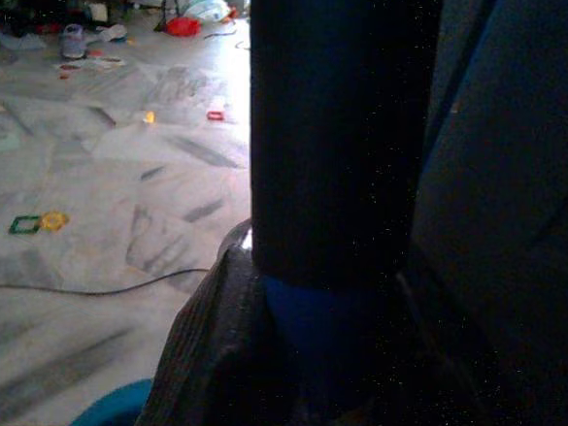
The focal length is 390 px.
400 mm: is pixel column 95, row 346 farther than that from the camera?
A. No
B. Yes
B. Yes
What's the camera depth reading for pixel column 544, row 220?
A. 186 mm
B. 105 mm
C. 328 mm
C. 328 mm
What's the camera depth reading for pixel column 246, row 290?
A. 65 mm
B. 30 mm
A. 65 mm
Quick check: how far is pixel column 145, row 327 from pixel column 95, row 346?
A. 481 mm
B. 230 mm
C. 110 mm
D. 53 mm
C. 110 mm
